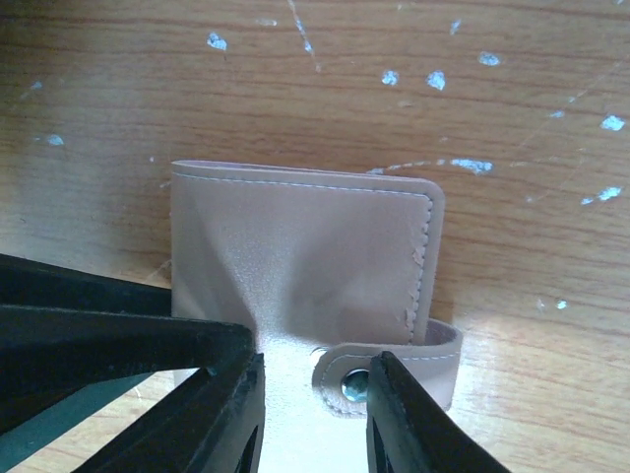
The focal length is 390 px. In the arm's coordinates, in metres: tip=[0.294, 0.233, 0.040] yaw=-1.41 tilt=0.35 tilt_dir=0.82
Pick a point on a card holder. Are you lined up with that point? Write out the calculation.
Card holder: at (318, 260)
Spot straight below the gripper: (322, 361)
Gap right in the picture ≈ -0.002 m
Gap up in the picture ≈ 0.024 m
Picture right, in the arm's axes = (cos(yaw), sin(yaw)) = (cos(-1.41), sin(-1.41)) = (0.160, -0.987)
Picture up, in the arm's axes = (-sin(yaw), cos(yaw)) = (0.987, 0.160)
Move = gap right × picture right + gap up × picture up = -0.002 × (0.160, -0.987) + 0.024 × (0.987, 0.160) = (0.023, 0.006) m
Goal = tip + move = (0.294, 0.233) + (0.023, 0.006) = (0.317, 0.239) m
Length of the move = √(0.023² + 0.006²) = 0.024 m
Lined up (within 0.02 m)? 0.024 ≥ 0.02, so no
